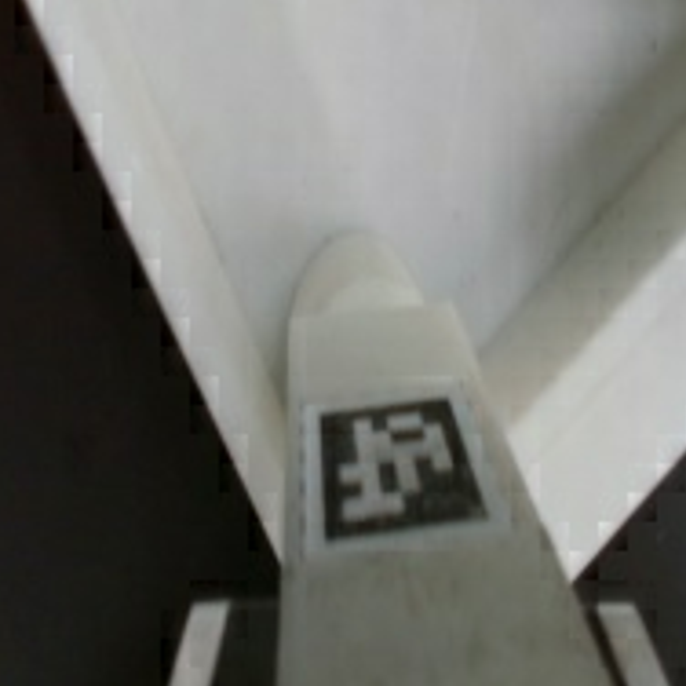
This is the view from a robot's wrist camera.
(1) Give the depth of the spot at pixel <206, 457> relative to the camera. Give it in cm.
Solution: The spot at pixel <206, 457> sits about 14.4 cm away.
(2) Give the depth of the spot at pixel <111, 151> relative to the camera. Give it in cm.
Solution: The spot at pixel <111, 151> sits about 10.2 cm away.
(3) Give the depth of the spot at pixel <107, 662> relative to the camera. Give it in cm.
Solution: The spot at pixel <107, 662> sits about 15.0 cm away.
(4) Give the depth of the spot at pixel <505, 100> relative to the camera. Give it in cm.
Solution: The spot at pixel <505, 100> sits about 13.4 cm away.
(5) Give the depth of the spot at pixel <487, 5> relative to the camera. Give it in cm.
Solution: The spot at pixel <487, 5> sits about 13.0 cm away.
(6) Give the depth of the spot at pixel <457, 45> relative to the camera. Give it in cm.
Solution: The spot at pixel <457, 45> sits about 13.1 cm away.
